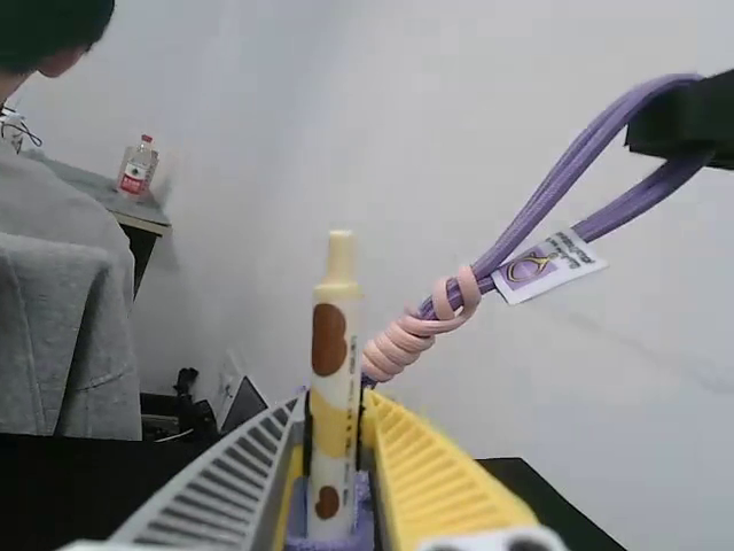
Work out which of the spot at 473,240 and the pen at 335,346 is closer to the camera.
pen at 335,346

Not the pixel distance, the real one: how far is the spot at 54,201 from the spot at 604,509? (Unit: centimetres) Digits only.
69.7

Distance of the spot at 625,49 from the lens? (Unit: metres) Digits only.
0.771

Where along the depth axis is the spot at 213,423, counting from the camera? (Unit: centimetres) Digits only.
158.1

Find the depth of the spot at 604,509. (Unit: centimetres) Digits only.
63.7

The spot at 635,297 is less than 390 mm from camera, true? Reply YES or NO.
NO

